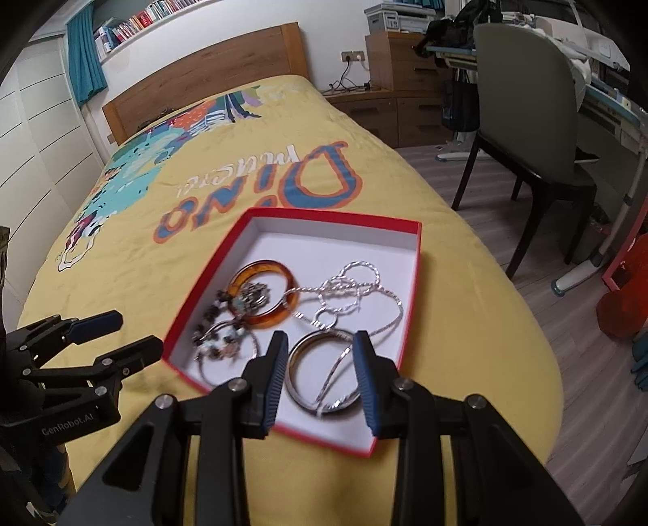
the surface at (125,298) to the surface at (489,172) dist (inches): 68
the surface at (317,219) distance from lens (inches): 11
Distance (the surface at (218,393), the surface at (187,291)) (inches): 10
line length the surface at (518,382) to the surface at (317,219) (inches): 10
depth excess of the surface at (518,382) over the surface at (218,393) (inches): 3
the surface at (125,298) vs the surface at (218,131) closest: surface at (125,298)
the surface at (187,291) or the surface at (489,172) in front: surface at (187,291)
